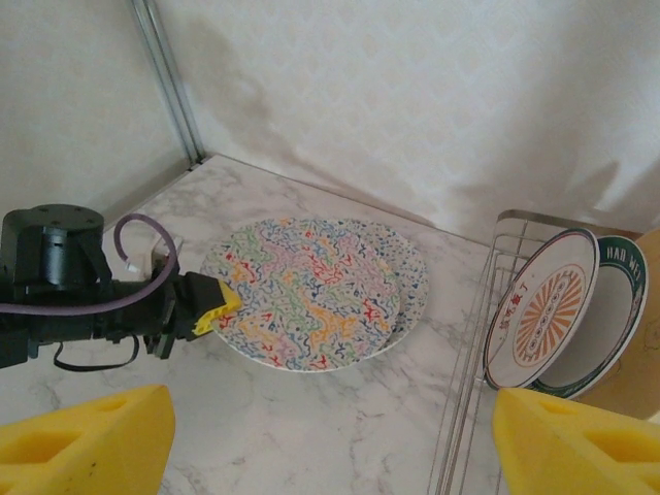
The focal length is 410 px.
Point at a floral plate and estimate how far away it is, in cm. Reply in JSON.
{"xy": [310, 299], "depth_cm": 51.3}
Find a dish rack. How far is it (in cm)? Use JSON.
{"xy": [461, 407], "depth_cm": 44.0}
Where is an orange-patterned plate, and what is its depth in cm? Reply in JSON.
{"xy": [541, 307], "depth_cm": 41.1}
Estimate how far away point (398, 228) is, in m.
0.65
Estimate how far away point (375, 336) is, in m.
0.48
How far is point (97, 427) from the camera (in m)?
0.07
